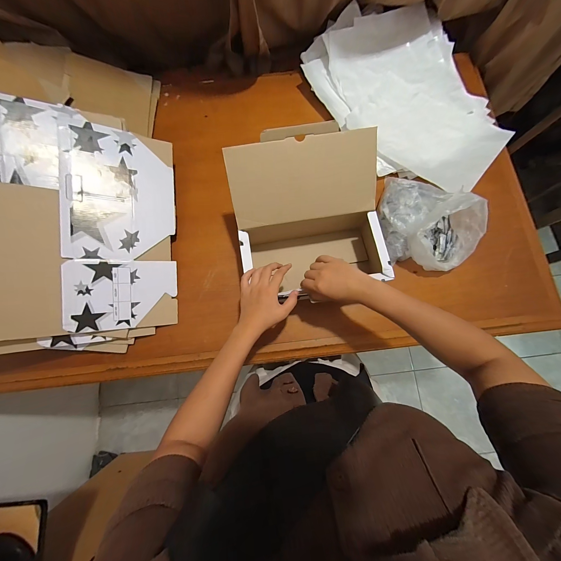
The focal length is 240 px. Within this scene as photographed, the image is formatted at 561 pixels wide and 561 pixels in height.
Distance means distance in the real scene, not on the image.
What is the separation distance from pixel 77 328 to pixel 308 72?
79.6cm

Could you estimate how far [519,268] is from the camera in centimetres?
54.4

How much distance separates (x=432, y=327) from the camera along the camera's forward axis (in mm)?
331

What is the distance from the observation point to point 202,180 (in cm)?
60.6

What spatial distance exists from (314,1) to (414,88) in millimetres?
316

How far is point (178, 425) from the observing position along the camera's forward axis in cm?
32.9

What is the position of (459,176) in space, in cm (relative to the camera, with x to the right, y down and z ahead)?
(41.1, -23.8, 54.8)

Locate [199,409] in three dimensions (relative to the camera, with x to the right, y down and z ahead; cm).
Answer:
(-11.6, 18.4, 34.1)

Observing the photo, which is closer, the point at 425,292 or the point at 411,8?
the point at 425,292

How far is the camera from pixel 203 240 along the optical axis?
0.583 meters

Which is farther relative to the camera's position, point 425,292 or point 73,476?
point 73,476

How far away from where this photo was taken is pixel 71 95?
56.2 cm

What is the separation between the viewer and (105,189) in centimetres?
49.3

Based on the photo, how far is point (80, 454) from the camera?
3.375 feet

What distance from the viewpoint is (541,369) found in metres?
1.244

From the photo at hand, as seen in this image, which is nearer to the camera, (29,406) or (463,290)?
(463,290)

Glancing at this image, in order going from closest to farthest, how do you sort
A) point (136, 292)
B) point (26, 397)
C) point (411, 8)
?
point (136, 292)
point (411, 8)
point (26, 397)

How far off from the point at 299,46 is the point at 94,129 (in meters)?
0.579

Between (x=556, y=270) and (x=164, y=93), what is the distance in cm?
193.6

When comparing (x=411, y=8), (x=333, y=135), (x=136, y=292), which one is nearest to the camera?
(x=333, y=135)

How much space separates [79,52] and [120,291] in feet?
2.151

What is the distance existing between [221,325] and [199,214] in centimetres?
27.9

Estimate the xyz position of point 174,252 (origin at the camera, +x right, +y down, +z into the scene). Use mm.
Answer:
(-250, -65, 565)
